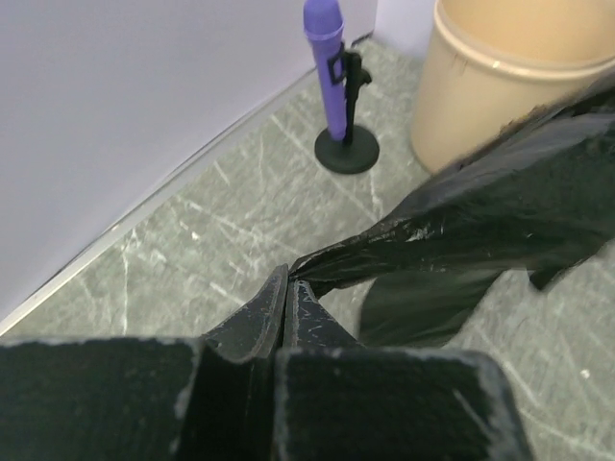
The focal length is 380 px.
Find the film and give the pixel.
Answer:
(480, 206)

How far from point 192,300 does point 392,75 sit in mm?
602

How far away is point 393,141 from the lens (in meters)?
0.69

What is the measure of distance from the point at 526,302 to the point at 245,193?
1.489 ft

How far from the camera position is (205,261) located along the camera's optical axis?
1.854 ft

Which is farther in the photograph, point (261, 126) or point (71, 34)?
point (261, 126)

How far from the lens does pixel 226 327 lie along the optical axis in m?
0.09

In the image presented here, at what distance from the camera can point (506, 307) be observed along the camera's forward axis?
0.52 meters

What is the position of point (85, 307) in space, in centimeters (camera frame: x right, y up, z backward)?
(-31.5, -10.7, -53.0)

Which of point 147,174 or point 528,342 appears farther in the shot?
point 147,174

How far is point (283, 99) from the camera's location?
75.2 centimetres

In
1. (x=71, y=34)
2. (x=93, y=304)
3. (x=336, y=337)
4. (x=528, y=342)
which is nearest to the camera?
(x=336, y=337)

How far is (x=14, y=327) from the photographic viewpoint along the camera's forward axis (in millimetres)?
516

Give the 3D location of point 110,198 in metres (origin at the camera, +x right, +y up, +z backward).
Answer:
(-0.310, 0.055, -0.591)

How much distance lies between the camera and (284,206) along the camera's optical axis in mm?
614

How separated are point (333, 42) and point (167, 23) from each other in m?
0.23

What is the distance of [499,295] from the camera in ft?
1.73

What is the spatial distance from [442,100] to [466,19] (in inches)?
3.97
